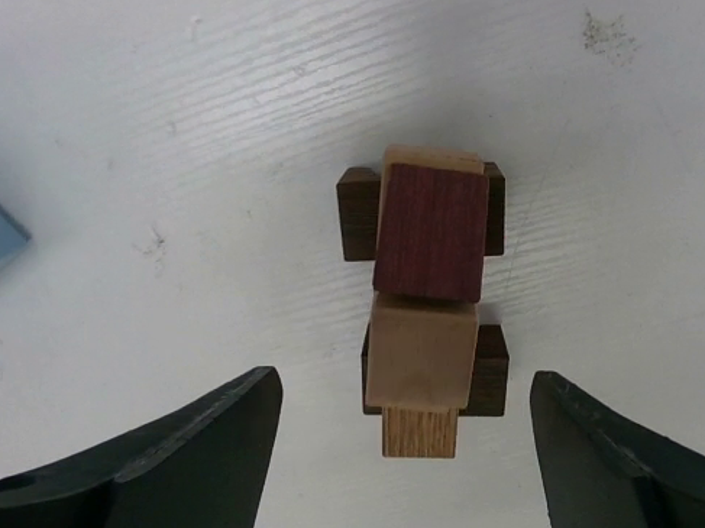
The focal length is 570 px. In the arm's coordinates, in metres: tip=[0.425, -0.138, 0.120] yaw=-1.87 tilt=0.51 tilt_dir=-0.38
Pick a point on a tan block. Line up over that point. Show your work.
Tan block: pixel (421, 359)
Where the gripper would land: (404, 361)
Error right in the image ≈ 0.005 m
Error up in the image ≈ 0.001 m
Image right, in the arm's axes = (cos(yaw), sin(yaw)) = (cos(-1.87), sin(-1.87)) = (-0.295, -0.956)
Image up, in the arm's axes = (-sin(yaw), cos(yaw)) = (0.956, -0.295)
Move = error right * image right + error up * image up = 0.005 * (-0.295, -0.956) + 0.001 * (0.956, -0.295) = (-0.001, -0.005) m
Goal = tip + move = (0.425, -0.138) + (-0.001, -0.005) = (0.424, -0.143) m
Distance to move = sqrt((-0.001)^2 + (-0.005)^2) = 0.005 m
Lined up before moving (within 0.02 m)? 0.005 < 0.02, so yes
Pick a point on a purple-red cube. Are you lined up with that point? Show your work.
Purple-red cube: pixel (432, 229)
Where the gripper would land: (404, 361)
Error right in the image ≈ 0.008 m
Error up in the image ≈ 0.035 m
Image right, in the arm's axes = (cos(yaw), sin(yaw)) = (cos(-1.87), sin(-1.87)) = (-0.295, -0.956)
Image up, in the arm's axes = (-sin(yaw), cos(yaw)) = (0.956, -0.295)
Move = error right * image right + error up * image up = 0.008 * (-0.295, -0.956) + 0.035 * (0.956, -0.295) = (0.031, -0.018) m
Goal = tip + move = (0.425, -0.138) + (0.031, -0.018) = (0.456, -0.156) m
Distance to move = sqrt(0.031^2 + (-0.018)^2) = 0.036 m
Lined up (within 0.02 m)? 0.036 >= 0.02, so no
